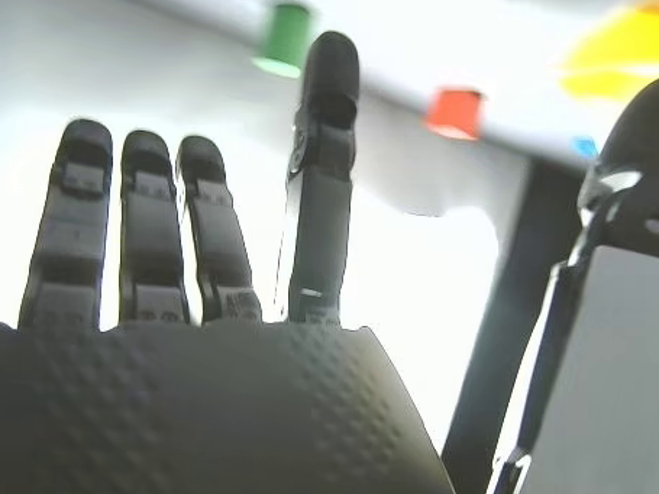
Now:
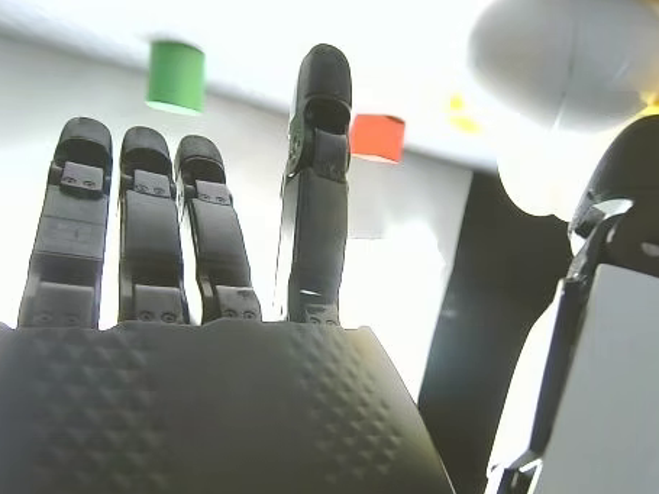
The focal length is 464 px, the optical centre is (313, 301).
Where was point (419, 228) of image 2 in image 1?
[474, 211]
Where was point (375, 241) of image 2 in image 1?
[433, 219]
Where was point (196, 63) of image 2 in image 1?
[301, 22]
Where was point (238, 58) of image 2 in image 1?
[344, 22]
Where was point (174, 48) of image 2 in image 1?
[289, 8]
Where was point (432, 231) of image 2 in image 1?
[487, 216]
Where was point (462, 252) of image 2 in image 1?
[515, 238]
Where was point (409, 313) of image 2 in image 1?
[459, 295]
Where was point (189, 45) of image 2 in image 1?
[302, 6]
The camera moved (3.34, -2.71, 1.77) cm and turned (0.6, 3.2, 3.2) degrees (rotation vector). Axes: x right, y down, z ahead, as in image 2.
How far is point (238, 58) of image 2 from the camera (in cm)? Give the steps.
Match in image 1: (344, 22)
Lens distortion: small
With the camera's turn undone = (344, 22) rotated by (-0.6, -3.2, -3.2) degrees = (303, 28)
Shift in x = 303 - 238 = 65 px
Pixels from centre = 303 - 313 = -10 px
Depth = (focal length × move right - pixels from centre × move ahead) / shift = (464 × 3.34 - (-10) × 1.77) / 65 = (1549.76 - (-17.7)) / 65 = 1567.46 / 65 = 24.1 cm
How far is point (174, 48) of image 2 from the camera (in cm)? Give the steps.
Match in image 1: (289, 8)
Lens distortion: too large to triangulate
Depth ≈ 22.1 cm
